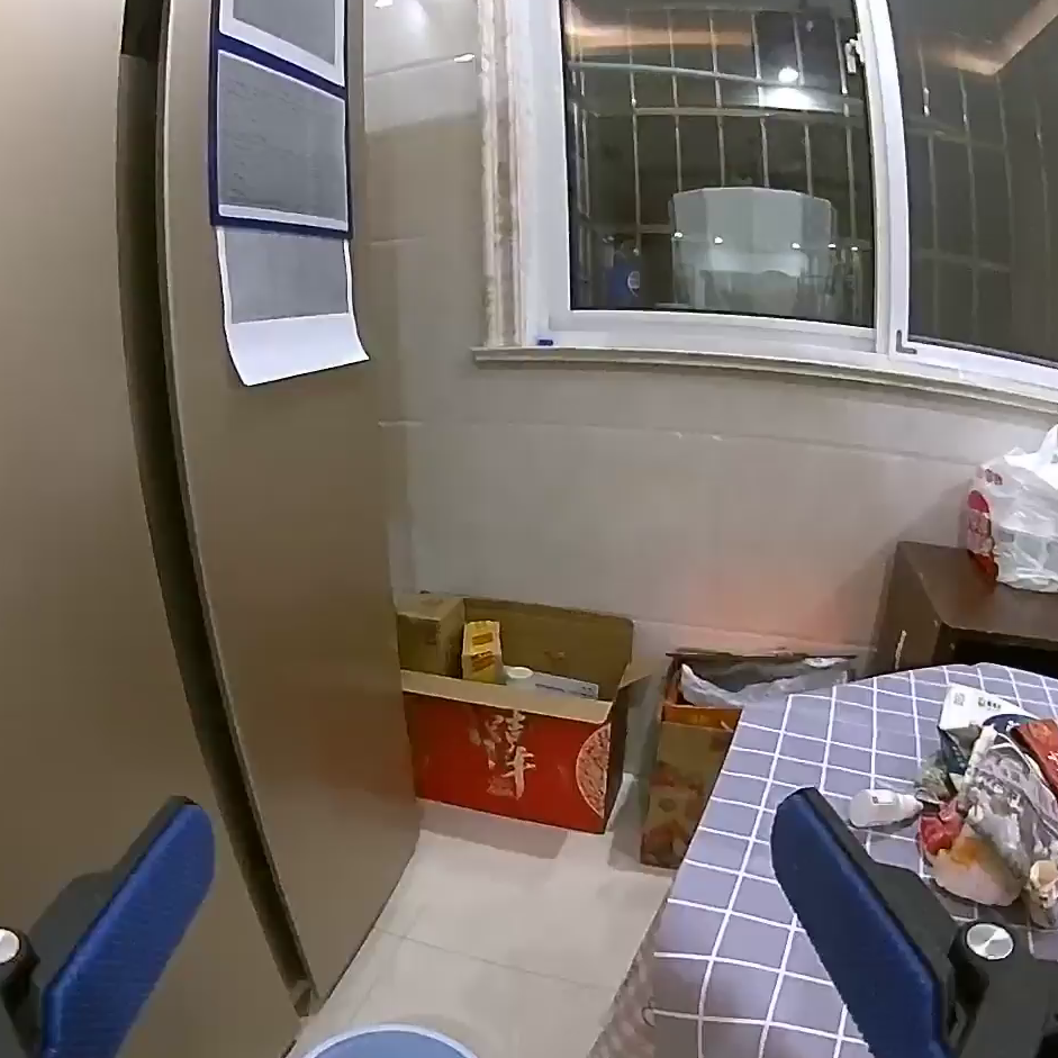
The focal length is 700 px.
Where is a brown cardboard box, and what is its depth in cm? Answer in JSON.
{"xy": [431, 623], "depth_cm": 137.7}
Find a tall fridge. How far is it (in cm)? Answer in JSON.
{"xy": [37, 577], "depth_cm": 48.9}
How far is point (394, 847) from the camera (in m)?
1.257
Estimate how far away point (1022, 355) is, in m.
1.069
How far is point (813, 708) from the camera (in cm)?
54.0
